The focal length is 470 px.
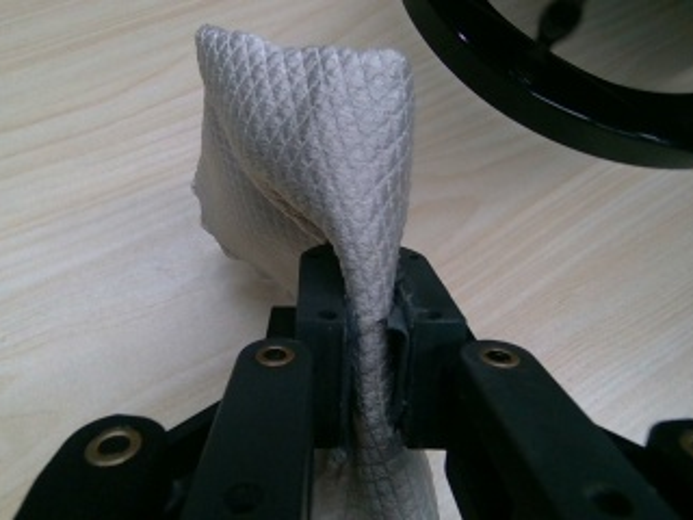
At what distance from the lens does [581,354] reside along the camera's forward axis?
0.209m

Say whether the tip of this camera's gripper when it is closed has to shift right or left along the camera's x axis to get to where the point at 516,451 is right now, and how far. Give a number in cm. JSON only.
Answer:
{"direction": "right", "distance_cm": 1.7}

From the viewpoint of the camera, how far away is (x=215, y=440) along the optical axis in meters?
0.055

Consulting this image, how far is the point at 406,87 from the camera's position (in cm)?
8.9

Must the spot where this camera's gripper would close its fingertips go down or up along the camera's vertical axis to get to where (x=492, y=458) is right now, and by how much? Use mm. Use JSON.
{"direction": "down", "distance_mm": 18}

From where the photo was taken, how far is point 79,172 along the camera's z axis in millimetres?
205

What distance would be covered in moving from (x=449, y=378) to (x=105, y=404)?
5.84 inches

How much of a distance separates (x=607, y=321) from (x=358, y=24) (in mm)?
196

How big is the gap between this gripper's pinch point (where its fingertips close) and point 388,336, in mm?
27

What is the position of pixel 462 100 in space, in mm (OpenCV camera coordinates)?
(60, -83, 250)

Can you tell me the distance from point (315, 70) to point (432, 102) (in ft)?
0.576

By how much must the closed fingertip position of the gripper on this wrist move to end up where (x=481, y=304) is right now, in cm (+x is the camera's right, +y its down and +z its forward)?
(5.7, 1.2, 9.7)

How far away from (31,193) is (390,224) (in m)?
0.184

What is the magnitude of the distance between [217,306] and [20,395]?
0.264 ft

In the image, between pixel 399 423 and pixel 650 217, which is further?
pixel 650 217

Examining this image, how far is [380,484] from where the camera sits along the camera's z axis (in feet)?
0.289

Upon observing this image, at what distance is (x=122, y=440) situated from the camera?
0.060m

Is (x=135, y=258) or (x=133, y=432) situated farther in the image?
(x=135, y=258)

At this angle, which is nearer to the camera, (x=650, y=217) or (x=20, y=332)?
(x=20, y=332)

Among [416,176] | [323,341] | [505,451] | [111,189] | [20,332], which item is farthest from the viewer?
[416,176]

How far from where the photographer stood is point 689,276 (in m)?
0.231

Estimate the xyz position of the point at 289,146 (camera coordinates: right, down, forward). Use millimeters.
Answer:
(-11, -21, 87)

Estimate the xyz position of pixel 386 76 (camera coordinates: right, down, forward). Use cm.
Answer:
(0.7, -3.3, 8.6)

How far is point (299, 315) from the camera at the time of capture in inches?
3.16

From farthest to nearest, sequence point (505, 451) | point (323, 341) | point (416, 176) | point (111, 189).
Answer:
point (416, 176) → point (111, 189) → point (323, 341) → point (505, 451)

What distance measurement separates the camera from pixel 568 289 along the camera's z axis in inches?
8.64

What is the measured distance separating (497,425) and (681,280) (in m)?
0.218
